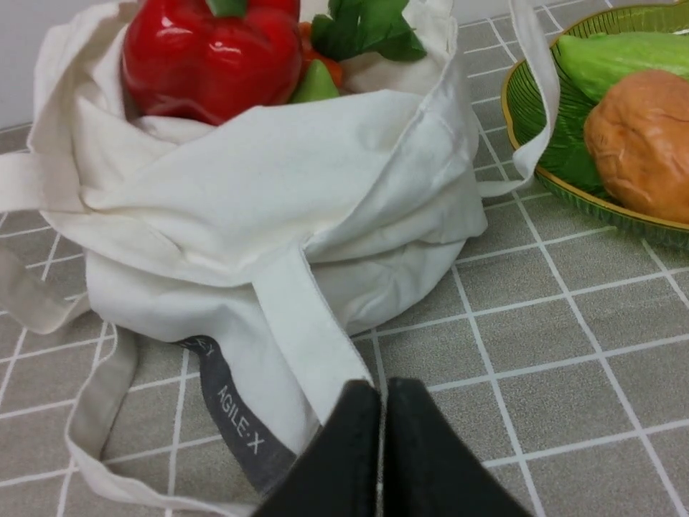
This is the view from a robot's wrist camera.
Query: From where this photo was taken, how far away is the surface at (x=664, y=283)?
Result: The camera is 30.3 cm from the surface at (x=664, y=283).
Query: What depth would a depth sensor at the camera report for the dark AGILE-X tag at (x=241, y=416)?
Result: Depth: 25.9 cm.
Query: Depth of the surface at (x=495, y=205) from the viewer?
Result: Depth: 36.7 cm.
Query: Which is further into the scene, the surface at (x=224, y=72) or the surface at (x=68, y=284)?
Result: The surface at (x=68, y=284) is the farther one.
